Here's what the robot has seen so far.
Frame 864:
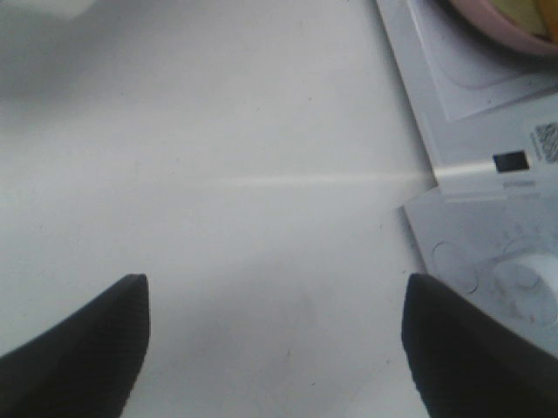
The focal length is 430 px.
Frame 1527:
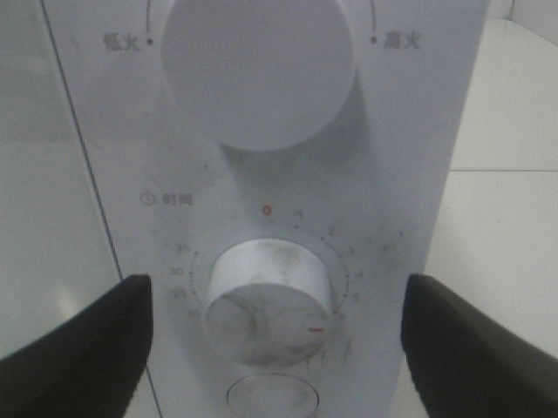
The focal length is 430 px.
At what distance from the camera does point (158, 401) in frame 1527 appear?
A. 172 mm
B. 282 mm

A

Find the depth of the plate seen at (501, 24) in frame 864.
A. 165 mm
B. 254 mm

B

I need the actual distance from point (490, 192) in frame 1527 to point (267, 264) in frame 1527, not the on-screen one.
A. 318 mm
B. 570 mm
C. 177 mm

A

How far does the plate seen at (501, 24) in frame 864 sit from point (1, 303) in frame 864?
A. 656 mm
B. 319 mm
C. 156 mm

B

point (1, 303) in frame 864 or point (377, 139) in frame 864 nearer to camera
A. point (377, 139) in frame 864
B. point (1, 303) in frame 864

B

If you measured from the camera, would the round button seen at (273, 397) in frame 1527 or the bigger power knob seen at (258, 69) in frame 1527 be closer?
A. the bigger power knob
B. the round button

A

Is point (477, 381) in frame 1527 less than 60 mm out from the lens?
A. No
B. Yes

A

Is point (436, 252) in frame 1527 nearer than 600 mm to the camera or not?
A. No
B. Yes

B

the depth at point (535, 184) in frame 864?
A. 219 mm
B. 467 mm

A

